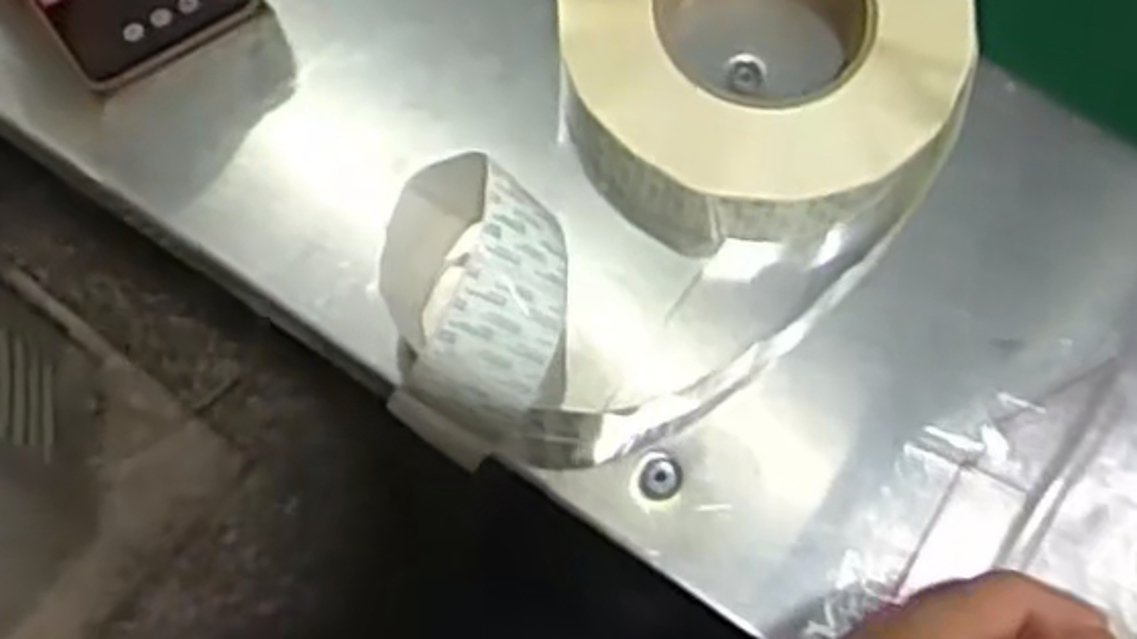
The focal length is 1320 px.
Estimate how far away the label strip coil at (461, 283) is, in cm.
45.5
